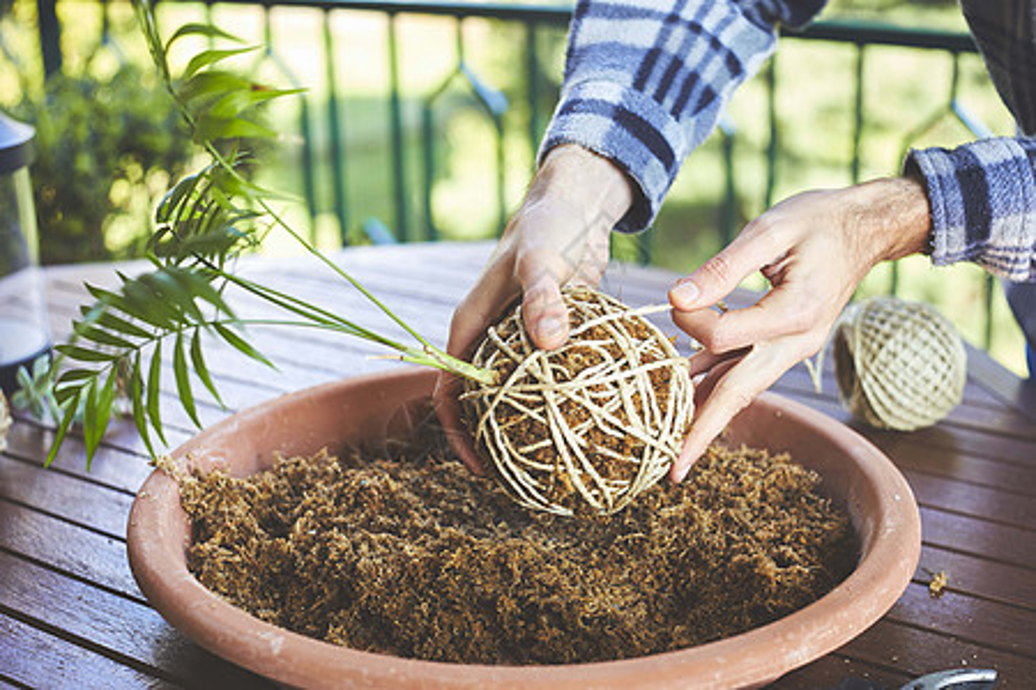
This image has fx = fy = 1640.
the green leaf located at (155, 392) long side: 49mm
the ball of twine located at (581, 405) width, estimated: 118mm
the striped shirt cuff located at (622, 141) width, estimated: 89mm
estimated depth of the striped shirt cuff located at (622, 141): 1030mm
